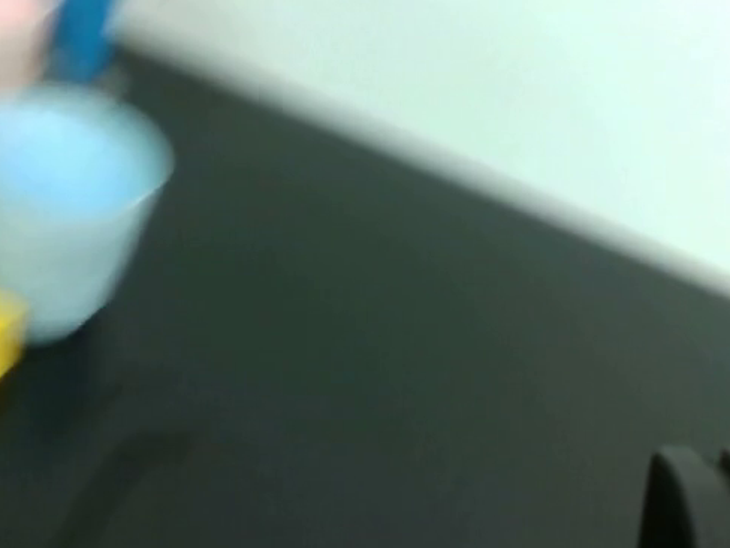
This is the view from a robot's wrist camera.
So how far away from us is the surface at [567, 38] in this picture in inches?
22.2 in
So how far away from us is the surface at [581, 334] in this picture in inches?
21.1 in
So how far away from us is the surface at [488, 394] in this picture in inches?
18.4 in
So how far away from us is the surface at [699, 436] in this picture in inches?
20.2 in
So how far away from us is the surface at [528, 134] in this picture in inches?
23.8 in
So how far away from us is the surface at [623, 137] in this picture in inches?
23.6 in
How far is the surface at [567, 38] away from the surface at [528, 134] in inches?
2.7 in
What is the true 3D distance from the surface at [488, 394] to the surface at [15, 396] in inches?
9.1 in
